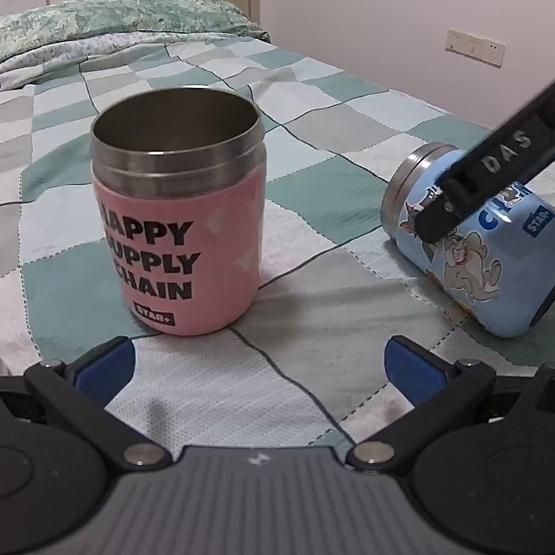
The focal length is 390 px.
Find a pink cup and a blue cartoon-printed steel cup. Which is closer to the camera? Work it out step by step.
Pink cup: pixel (179, 218), depth ≈ 15.1 cm
Blue cartoon-printed steel cup: pixel (494, 255), depth ≈ 17.1 cm
Depths: 15.1 < 17.1
Closer: pink cup
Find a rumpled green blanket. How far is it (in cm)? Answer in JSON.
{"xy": [0, 34], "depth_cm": 65.0}
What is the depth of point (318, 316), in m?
0.21
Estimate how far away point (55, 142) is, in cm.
41.9
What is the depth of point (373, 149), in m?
0.38
